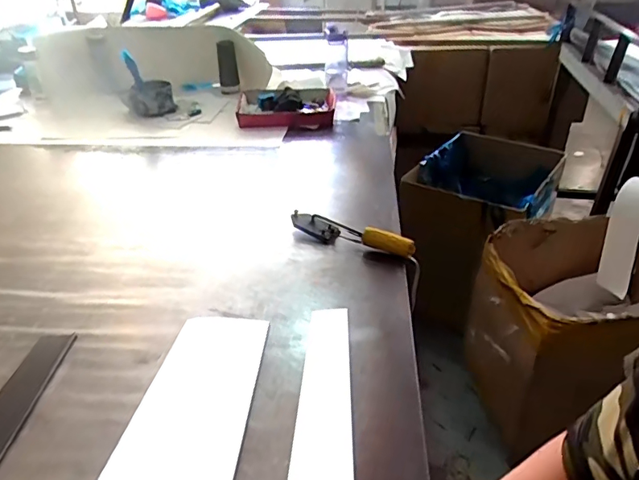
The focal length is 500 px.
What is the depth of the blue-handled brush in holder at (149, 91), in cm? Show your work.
Opposite edges: (123, 49), (175, 111)
True size across the line of sight ~ 26.7 cm
Size in the image = sqrt((175 - 123)**2 + (111 - 49)**2) = 81 px
Distance = focal length * true size / size in the image = 500 * 26.7 / 81 = 164.8 cm
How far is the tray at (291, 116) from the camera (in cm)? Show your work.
Opposite edges: (236, 109), (335, 109)
True size across the line of sight ~ 32.1 cm
Size in the image = 335 - 236 = 99 px
Distance = focal length * true size / size in the image = 500 * 32.1 / 99 = 162.1 cm
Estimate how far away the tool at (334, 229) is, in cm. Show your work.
Opposite edges: (292, 221), (415, 251)
True size across the line of sight ~ 25.9 cm
Size in the image = sqrt((415 - 292)**2 + (251 - 221)**2) = 127 px
Distance = focal length * true size / size in the image = 500 * 25.9 / 127 = 102.0 cm
